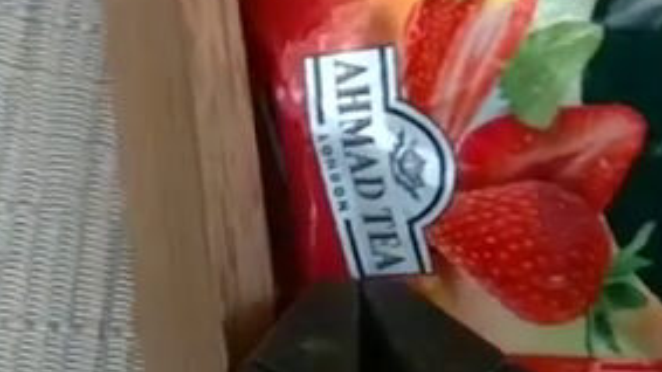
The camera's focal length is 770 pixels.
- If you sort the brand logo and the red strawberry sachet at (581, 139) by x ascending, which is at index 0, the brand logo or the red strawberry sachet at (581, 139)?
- The brand logo
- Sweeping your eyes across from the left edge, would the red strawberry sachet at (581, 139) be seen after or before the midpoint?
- After
